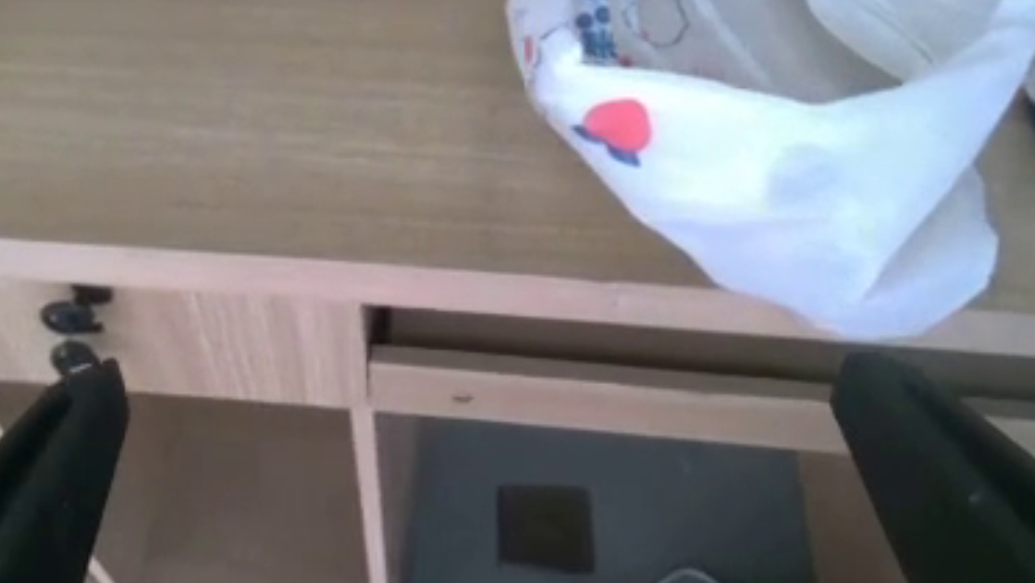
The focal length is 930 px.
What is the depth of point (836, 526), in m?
1.067
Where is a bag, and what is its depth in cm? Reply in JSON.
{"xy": [775, 51], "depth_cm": 52.3}
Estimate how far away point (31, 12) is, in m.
0.547
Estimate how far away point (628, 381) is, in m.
0.525
